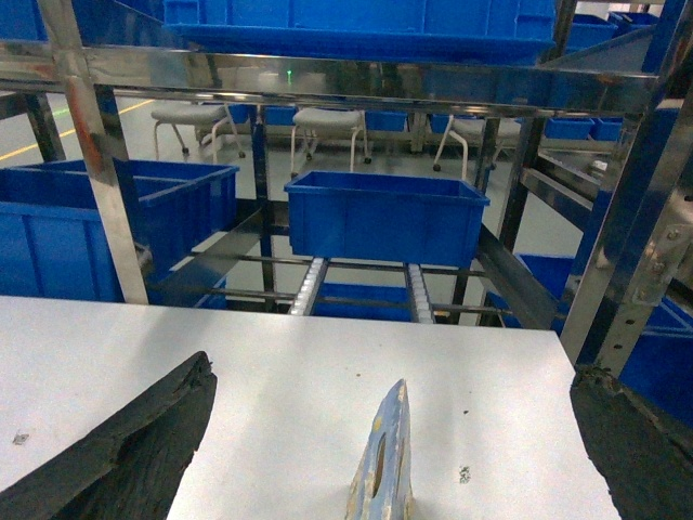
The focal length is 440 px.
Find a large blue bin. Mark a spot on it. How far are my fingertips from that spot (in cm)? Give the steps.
Where the fingertips would meet: at (394, 365), depth ≈ 10.1 cm
Large blue bin: at (344, 216), depth ≈ 100.3 cm
Ahead = object depth − fingertip depth = 100.3 − 10.1 = 90.2 cm
Right of the fingertips ≈ -3.5 cm
Down from the fingertips ≈ -14.2 cm
Straight-line distance = √(ahead² + right² + down²) = √(90.2² + (-3.5)² + (-14.2)²) = 91.4 cm
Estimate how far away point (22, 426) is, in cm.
45.5
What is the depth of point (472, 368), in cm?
54.6
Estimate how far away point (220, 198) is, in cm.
117.7
